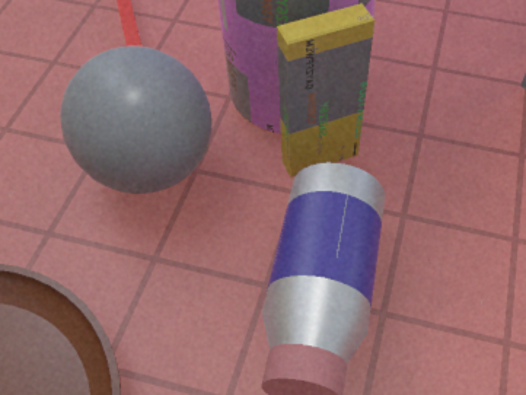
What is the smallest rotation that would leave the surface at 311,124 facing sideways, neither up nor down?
~0 deg

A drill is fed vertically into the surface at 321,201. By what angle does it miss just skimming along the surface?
~76 deg

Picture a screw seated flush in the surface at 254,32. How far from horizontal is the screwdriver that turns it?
~0 deg

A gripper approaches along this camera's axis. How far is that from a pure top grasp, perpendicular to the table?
~36 deg

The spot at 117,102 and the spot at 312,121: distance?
~0.085 m

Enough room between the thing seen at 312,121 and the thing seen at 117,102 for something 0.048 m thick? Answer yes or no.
no

